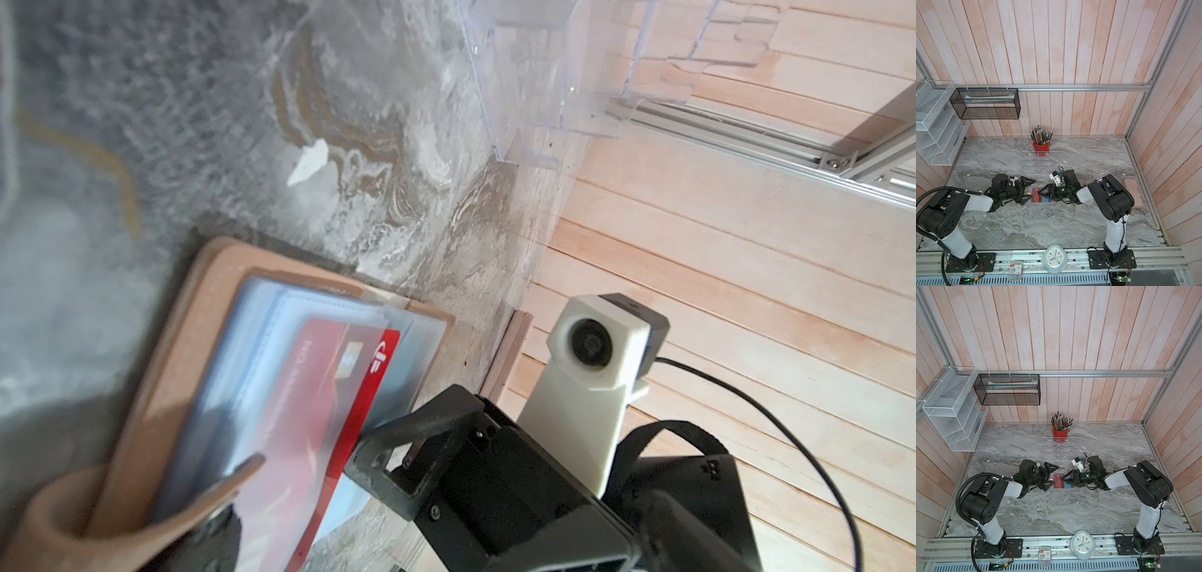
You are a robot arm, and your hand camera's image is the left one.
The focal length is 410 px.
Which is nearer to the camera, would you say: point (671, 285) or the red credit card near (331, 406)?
red credit card near (331, 406)
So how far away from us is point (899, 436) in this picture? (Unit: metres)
0.647
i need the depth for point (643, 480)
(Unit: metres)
0.238
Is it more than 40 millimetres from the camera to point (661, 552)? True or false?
True.
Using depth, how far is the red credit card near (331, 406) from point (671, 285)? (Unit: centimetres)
72.6
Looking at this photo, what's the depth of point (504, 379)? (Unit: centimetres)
58.9
